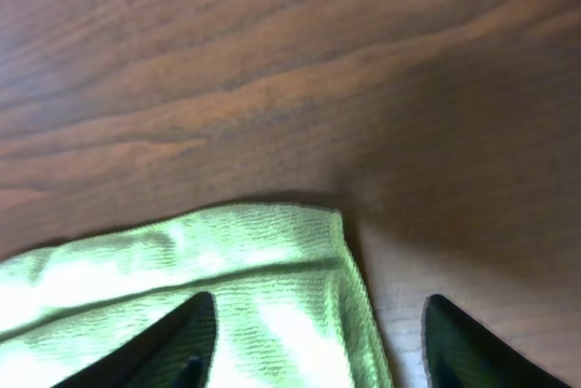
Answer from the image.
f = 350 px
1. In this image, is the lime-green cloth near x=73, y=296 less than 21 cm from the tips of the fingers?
yes
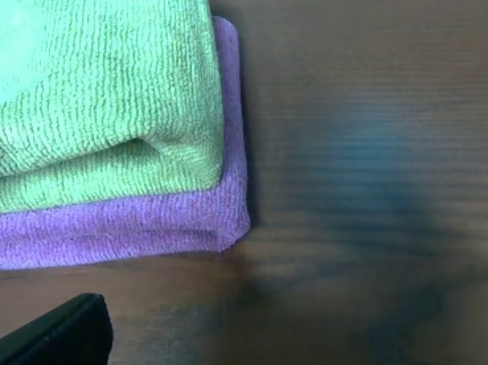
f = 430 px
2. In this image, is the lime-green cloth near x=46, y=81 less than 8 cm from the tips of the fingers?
no
